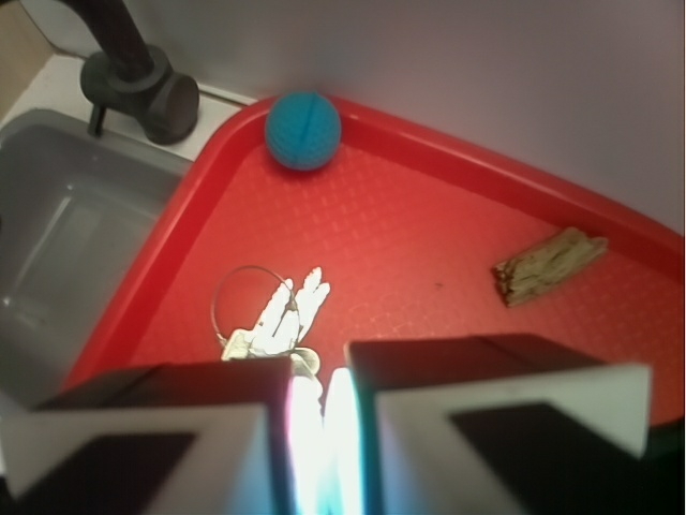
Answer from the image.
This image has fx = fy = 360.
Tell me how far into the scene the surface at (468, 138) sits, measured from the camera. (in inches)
7.3 inches
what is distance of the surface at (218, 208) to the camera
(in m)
0.195 metres
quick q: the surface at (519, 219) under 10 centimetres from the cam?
no
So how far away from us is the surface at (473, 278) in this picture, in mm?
177 millimetres
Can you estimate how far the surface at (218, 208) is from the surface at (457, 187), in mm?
132 millimetres
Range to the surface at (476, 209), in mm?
188 millimetres
